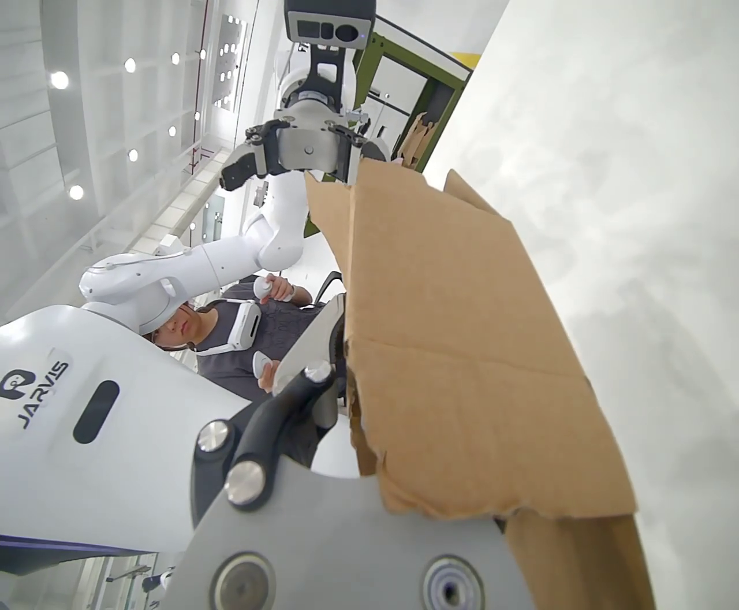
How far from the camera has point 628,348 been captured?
0.219 meters

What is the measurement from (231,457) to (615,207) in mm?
354

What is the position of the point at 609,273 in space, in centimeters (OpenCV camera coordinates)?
(23.3, -1.4, 24.5)

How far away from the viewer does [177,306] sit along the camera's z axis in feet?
1.591

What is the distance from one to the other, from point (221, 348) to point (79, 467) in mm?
601

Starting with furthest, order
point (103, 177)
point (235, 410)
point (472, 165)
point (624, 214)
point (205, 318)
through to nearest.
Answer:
point (103, 177) > point (205, 318) > point (472, 165) > point (235, 410) > point (624, 214)

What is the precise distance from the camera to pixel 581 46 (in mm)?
300

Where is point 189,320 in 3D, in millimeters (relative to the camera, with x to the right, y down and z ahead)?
(-549, 100, 840)

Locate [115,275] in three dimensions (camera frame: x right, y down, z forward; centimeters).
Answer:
(-39.7, -2.0, 41.6)

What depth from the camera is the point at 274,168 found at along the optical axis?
252 millimetres

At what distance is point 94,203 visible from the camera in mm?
4021

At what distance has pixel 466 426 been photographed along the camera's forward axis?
0.205 feet

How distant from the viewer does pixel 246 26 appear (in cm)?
497.0

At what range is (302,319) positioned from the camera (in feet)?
3.119

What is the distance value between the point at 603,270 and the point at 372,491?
30.9 centimetres

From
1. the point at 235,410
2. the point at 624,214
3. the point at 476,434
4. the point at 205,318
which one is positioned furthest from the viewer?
the point at 205,318

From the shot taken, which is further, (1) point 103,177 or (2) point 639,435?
(1) point 103,177

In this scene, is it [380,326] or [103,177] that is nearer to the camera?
[380,326]

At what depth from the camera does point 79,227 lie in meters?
3.868

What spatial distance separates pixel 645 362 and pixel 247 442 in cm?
29.6

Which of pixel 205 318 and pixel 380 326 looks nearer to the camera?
pixel 380 326

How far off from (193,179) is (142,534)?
6.997m

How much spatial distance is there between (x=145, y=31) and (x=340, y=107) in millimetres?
6225
